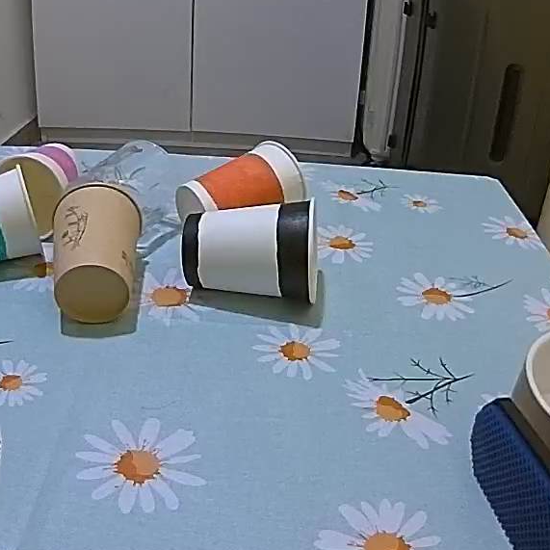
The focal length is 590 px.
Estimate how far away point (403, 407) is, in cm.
33.6
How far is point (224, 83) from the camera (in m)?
1.741
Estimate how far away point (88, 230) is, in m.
0.394
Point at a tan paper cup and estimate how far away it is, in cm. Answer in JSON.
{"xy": [95, 224], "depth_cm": 39.8}
